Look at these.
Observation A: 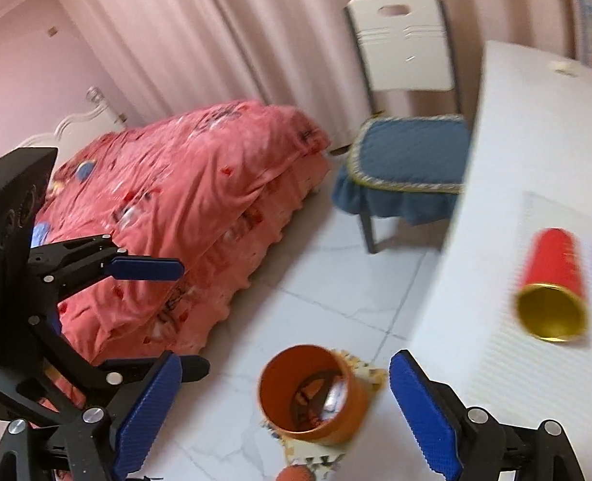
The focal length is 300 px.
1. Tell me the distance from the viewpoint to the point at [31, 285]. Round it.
Around 0.12 m
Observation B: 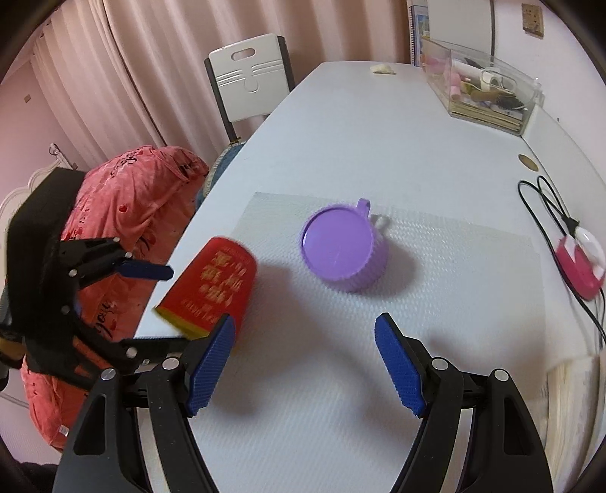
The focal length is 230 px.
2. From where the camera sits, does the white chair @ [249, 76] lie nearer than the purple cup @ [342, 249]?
Nope
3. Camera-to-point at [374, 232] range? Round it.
Around 0.15 m
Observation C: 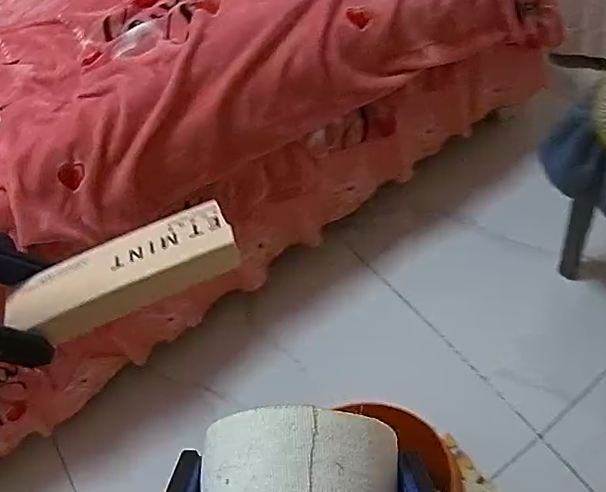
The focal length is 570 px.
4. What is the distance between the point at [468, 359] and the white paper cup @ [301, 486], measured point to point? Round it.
Around 0.98 m
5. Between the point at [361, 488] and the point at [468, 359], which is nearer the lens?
The point at [361, 488]
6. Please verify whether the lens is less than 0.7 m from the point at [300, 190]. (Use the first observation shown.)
Nope
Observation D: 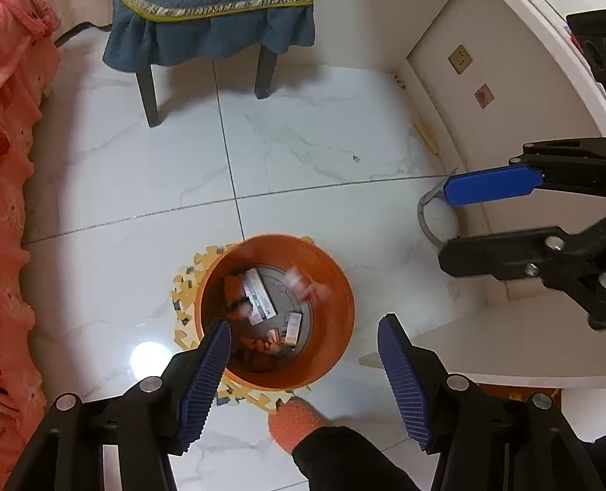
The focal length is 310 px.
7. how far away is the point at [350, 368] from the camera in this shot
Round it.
Around 0.73 m
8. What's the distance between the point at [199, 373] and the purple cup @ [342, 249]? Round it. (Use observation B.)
Around 0.11 m
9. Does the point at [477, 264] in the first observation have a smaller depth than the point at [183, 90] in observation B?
Yep
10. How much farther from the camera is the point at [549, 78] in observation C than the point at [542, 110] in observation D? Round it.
0.88 m
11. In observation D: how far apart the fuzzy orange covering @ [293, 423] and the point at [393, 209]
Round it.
Around 0.65 m
